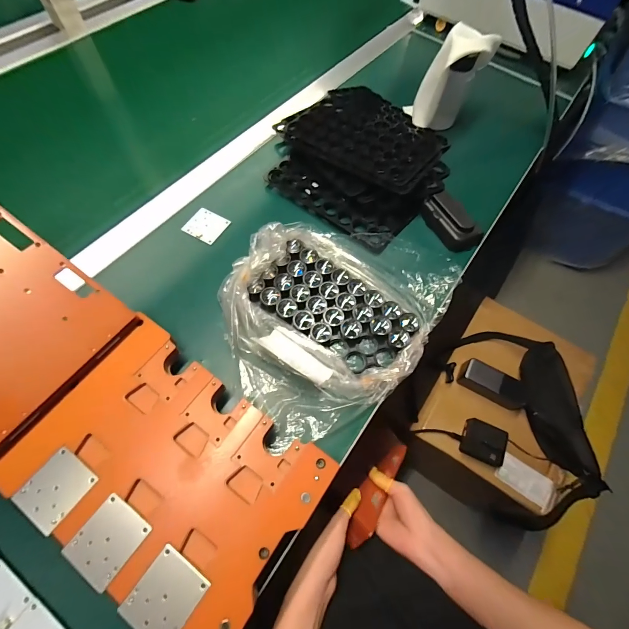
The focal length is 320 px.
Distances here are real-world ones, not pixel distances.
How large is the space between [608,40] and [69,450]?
108.0 cm

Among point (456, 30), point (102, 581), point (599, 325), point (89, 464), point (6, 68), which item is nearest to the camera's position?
point (102, 581)

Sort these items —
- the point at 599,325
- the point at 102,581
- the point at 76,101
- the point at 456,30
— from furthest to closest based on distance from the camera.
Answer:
the point at 599,325 > the point at 76,101 > the point at 456,30 > the point at 102,581

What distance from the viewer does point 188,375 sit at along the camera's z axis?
29.7 cm

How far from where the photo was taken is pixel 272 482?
10.35 inches

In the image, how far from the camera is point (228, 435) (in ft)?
0.913

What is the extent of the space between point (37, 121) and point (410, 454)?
4.117 feet

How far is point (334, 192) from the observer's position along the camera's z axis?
0.434 meters

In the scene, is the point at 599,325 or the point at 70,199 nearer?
the point at 70,199

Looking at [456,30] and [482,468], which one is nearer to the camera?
[456,30]

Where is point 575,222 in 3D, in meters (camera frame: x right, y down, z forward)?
(1.196, -0.420, 1.440)

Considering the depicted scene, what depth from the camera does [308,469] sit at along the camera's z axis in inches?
10.56

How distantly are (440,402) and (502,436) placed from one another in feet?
0.427

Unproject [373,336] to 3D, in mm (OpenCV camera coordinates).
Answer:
(66, 25, 353)

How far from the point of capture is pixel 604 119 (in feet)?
2.836

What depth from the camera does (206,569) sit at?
238 millimetres

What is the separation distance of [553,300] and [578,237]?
39.0cm

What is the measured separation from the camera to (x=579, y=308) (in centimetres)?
132.7

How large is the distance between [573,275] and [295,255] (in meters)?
1.423

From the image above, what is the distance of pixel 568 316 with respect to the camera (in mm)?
1338

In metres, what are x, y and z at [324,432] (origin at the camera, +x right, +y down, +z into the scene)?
(0.010, 0.113, 0.303)

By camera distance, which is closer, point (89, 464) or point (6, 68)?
point (89, 464)

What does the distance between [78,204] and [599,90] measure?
3.906 ft
